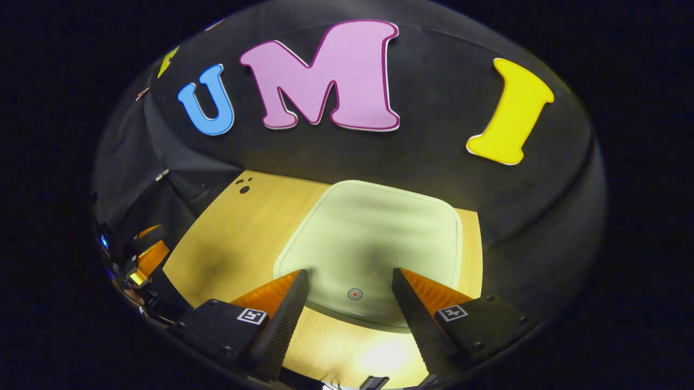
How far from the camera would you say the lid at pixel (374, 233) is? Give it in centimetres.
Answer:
Roughly 20.6 cm.
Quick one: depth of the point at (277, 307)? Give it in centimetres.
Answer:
Roughly 8.0 cm.
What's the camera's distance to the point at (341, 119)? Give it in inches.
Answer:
Roughly 13.1 in.
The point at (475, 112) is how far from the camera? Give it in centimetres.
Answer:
Roughly 21.2 cm.
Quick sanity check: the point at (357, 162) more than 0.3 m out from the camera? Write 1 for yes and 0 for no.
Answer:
1
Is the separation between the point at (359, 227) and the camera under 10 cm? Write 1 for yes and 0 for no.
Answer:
0
